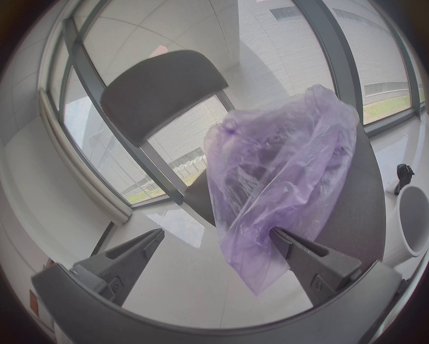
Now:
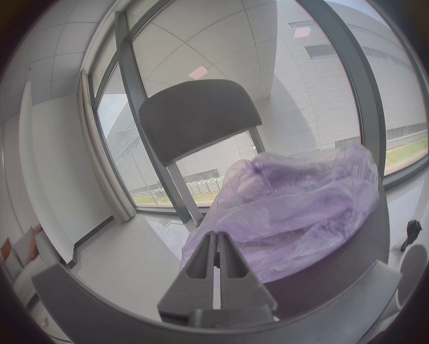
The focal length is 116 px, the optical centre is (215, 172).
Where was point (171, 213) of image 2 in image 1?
[164, 199]
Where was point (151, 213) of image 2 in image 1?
[146, 206]
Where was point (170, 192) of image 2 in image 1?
[158, 180]
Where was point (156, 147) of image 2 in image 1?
[124, 131]
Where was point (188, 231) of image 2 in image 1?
[187, 214]
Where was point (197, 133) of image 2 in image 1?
[162, 107]
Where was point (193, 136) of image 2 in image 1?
[159, 110]
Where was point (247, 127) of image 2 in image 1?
[213, 92]
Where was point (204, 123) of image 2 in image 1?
[167, 95]
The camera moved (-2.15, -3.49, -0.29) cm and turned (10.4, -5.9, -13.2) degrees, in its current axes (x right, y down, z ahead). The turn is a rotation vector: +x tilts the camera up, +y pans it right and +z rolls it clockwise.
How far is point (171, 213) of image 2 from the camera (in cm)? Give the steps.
Same point in image 1: (164, 199)
Lens distortion: small
With the camera's turn undone = (164, 199) rotated by (-10.4, 5.9, 13.2) degrees = (168, 209)
Parallax in y = 209 − 213 = -4 px, too small to triangulate
Depth by eye ≈ 119.9 cm
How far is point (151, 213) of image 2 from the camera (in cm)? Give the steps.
Same point in image 1: (146, 206)
Lens distortion: too large to triangulate
Depth by eye ≈ 144.9 cm
